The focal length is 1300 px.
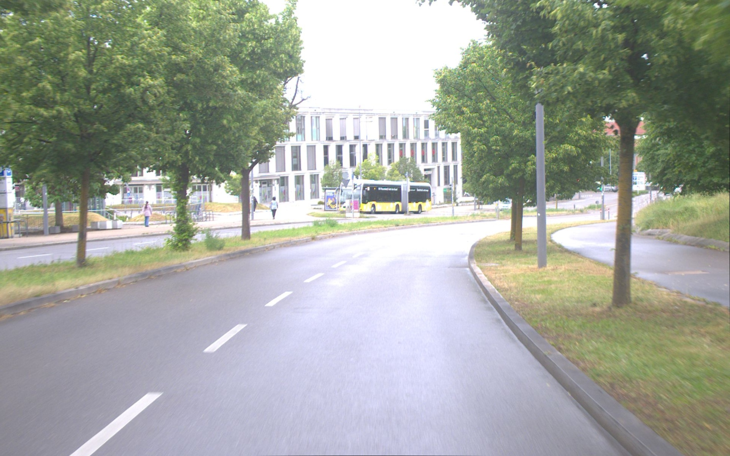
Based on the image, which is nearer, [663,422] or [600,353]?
[663,422]

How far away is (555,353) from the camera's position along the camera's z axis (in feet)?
39.7

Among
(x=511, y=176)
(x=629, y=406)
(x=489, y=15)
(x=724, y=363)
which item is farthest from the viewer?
(x=511, y=176)

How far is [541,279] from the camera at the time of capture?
2326 cm

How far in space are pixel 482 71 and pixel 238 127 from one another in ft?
22.3

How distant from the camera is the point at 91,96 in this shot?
82.1ft

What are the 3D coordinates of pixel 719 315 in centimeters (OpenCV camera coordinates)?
(411, 105, 1497)

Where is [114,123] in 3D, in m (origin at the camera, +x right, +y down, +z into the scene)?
(-4.86, -1.95, 25.53)

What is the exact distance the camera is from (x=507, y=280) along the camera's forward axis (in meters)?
23.4

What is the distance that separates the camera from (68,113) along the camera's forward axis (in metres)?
23.8

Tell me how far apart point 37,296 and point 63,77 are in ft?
21.0

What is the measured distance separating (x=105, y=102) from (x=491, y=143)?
11745 millimetres

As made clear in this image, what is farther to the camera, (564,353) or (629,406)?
(564,353)

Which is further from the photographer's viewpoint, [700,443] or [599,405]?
[599,405]

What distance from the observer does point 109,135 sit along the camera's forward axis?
83.5 ft

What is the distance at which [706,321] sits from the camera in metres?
14.6

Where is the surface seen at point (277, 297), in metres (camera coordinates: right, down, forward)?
(-1.33, 1.16, 20.45)

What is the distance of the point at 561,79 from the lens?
1617 cm

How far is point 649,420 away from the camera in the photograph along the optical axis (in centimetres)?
838

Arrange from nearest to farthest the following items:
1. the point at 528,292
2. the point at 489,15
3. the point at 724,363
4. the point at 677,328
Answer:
the point at 724,363
the point at 677,328
the point at 489,15
the point at 528,292

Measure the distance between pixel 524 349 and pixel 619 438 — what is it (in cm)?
508

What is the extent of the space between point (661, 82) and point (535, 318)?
130 inches

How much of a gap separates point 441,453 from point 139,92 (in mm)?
17485
